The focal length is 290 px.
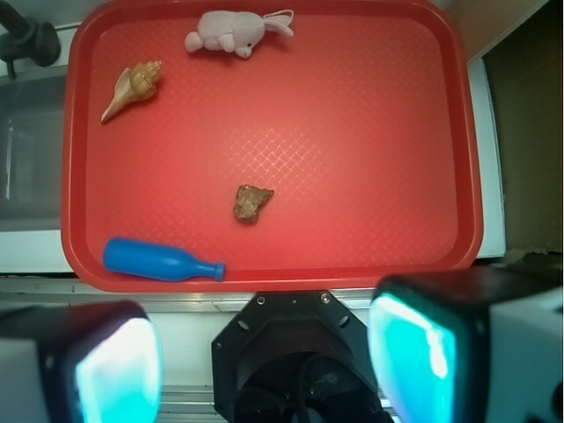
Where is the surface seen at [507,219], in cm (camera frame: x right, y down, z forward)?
(25.8, 0.4, 29.5)

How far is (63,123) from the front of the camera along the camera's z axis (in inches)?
11.23

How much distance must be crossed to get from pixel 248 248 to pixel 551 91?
0.320 metres

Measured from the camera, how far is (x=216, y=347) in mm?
257

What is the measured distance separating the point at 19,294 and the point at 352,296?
0.335 meters

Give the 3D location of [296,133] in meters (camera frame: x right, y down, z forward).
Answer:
(0.028, -0.081, 0.287)

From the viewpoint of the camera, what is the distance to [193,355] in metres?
0.274

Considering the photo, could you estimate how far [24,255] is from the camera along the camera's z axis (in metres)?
0.276

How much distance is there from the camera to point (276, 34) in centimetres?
29.1

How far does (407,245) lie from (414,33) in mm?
227

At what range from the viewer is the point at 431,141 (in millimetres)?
291

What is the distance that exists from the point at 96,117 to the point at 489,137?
415 mm

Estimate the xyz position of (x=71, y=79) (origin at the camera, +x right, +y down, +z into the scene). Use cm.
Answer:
(-19.4, -13.5, 27.2)

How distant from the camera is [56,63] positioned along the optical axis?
0.943 feet

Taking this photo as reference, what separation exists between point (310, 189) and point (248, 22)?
0.541ft

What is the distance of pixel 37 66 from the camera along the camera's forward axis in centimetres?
28.7

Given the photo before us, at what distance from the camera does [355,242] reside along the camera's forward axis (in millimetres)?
282

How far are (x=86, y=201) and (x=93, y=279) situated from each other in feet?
0.251
